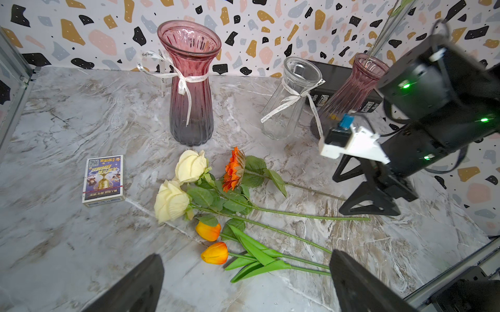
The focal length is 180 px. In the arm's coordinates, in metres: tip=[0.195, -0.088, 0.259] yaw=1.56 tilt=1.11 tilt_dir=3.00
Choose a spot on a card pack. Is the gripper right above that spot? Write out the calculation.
Card pack: pixel (104, 178)
Where the gripper would land: (211, 286)
Gap right in the image ≈ -0.217 m
Gap up in the image ≈ 0.156 m
Image right, in the arm's axes = (cos(yaw), sin(yaw)) = (cos(1.56), sin(1.56)) = (0.011, 1.000)
Image up, in the arm's axes = (-sin(yaw), cos(yaw)) = (-1.000, 0.011)
Move = gap right × image right + gap up × image up = -0.217 × (0.011, 1.000) + 0.156 × (-1.000, 0.011) = (-0.158, -0.215) m
New position = tip + move = (0.195, -0.088) + (-0.158, -0.215) = (0.037, -0.303) m
Distance to move = √((-0.158)² + (-0.215)²) = 0.267 m
Lined up (within 0.02 m)? 0.267 ≥ 0.02, so no
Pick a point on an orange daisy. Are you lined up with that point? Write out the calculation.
Orange daisy: pixel (234, 169)
Where the gripper would land: (211, 286)
Gap right in the image ≈ 0.019 m
Gap up in the image ≈ 0.176 m
Image right, in the arm's axes = (cos(yaw), sin(yaw)) = (cos(1.56), sin(1.56)) = (0.011, 1.000)
Image up, in the arm's axes = (-sin(yaw), cos(yaw)) = (-1.000, 0.011)
Move = gap right × image right + gap up × image up = 0.019 × (0.011, 1.000) + 0.176 × (-1.000, 0.011) = (-0.176, 0.021) m
New position = tip + move = (0.195, -0.088) + (-0.176, 0.021) = (0.019, -0.067) m
Distance to move = √((-0.176)² + 0.021²) = 0.177 m
Lined up (within 0.02 m)? 0.177 ≥ 0.02, so no
